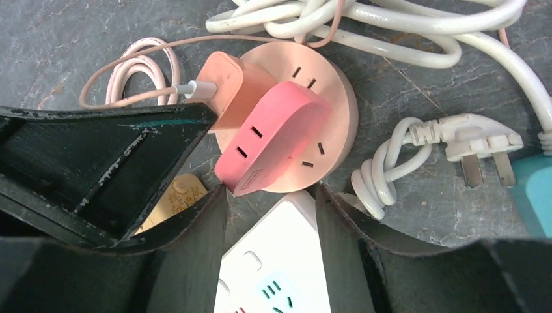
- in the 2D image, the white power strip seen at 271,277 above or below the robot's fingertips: below
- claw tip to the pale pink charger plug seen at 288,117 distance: 4.3 centimeters
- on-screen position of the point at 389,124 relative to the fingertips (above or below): above
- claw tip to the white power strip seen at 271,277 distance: 8.5 centimeters
